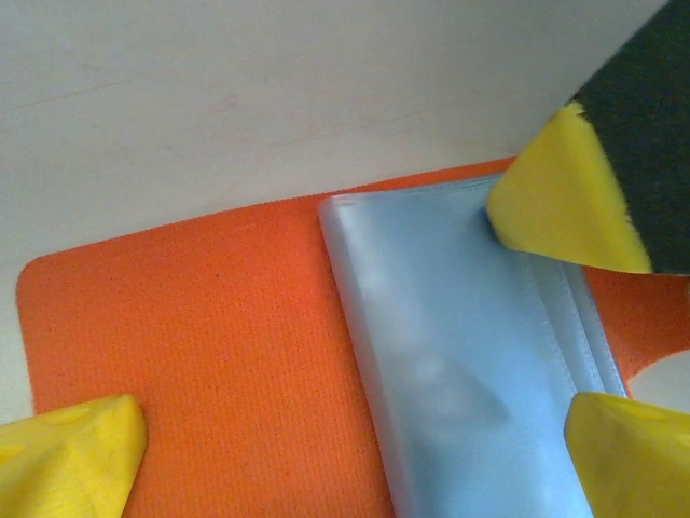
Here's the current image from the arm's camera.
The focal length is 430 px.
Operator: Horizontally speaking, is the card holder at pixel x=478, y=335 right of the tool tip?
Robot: Yes
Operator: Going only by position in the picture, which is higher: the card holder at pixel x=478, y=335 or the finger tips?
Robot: The card holder at pixel x=478, y=335 is higher in the picture.
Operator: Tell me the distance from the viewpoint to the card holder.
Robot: Looks like 110 millimetres.
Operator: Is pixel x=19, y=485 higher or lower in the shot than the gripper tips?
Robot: Pixel x=19, y=485 is lower in the shot.
